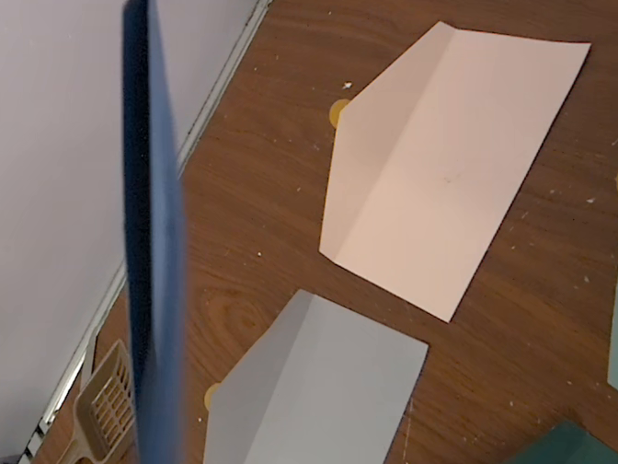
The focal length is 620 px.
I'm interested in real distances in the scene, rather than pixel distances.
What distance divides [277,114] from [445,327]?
0.987 feet

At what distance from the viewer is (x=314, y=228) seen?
0.636m

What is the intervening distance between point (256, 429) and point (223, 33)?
44.5 cm

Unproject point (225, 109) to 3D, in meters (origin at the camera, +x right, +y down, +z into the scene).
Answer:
(-0.107, -0.143, 0.772)

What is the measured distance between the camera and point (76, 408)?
66.7 centimetres

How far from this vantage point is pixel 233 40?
0.779m

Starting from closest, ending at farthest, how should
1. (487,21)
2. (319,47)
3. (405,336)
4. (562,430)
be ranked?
(562,430) → (405,336) → (487,21) → (319,47)

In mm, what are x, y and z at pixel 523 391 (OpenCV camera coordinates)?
(137, 102, 499)

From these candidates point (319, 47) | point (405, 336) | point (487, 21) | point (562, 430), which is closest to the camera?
point (562, 430)

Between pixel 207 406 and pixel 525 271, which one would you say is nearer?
pixel 525 271

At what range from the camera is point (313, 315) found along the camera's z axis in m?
0.599

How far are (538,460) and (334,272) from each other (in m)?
0.208

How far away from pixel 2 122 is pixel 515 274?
493mm

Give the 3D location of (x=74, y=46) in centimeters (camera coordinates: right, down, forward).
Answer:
(-25.7, -19.2, 63.6)

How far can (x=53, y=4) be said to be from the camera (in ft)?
1.982

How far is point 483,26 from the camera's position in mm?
637

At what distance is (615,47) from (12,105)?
0.541 m

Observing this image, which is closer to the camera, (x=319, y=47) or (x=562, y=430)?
(x=562, y=430)

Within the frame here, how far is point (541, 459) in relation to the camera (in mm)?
476

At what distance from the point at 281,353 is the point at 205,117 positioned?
0.321 metres

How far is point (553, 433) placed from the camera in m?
0.480

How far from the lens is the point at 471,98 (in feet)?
2.010
